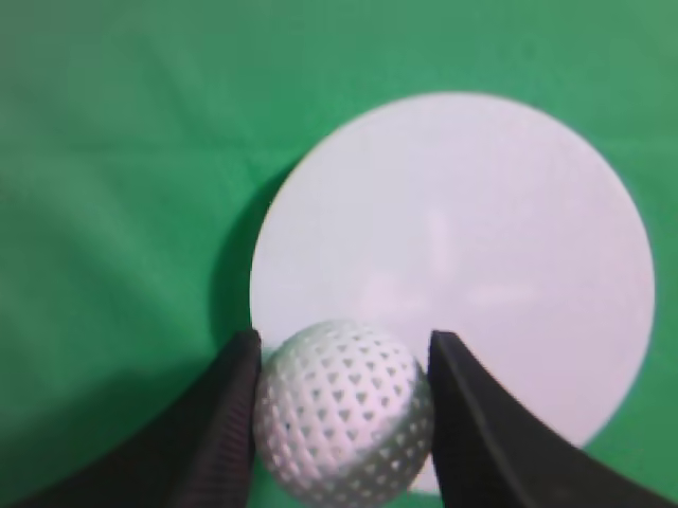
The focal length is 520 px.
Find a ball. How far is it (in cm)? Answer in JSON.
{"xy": [344, 404], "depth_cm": 9.6}
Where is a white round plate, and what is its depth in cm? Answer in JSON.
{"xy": [458, 212], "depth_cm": 16.0}
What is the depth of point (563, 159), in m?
0.153
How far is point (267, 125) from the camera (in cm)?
17.7
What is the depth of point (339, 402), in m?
0.097
